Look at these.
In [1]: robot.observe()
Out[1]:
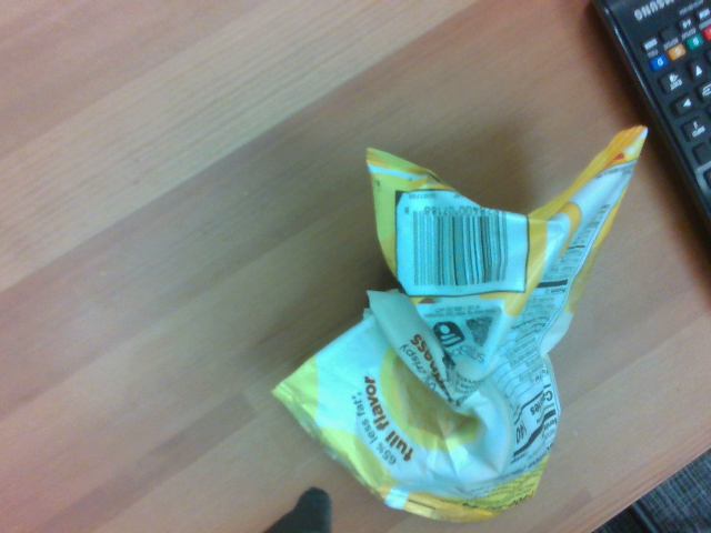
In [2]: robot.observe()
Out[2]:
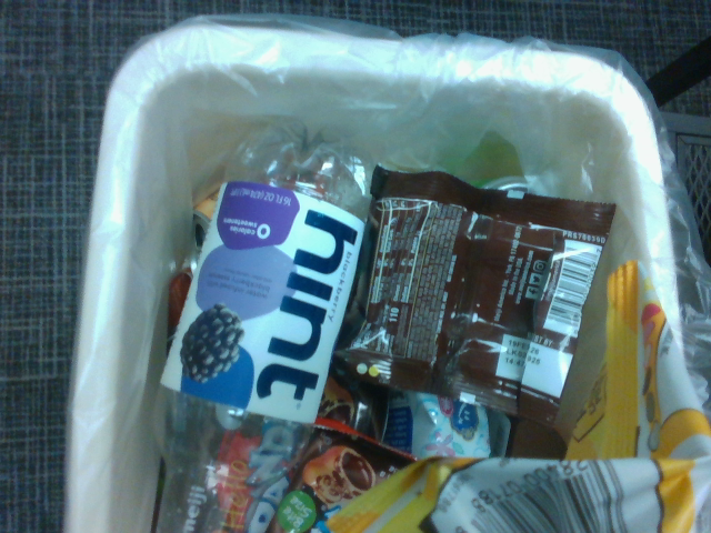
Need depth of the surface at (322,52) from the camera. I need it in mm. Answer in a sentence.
From the lens, the surface at (322,52) is about 299 millimetres away.
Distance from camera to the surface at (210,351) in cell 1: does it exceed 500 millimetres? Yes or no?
no
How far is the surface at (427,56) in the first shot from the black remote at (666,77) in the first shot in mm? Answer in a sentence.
The distance from the surface at (427,56) in the first shot to the black remote at (666,77) in the first shot is 100 millimetres.
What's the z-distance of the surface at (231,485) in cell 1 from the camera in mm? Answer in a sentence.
The surface at (231,485) in cell 1 has a depth from the camera of 297 millimetres.
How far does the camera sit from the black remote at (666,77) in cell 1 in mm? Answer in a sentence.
The image puts the black remote at (666,77) in cell 1 at a depth of 286 millimetres.
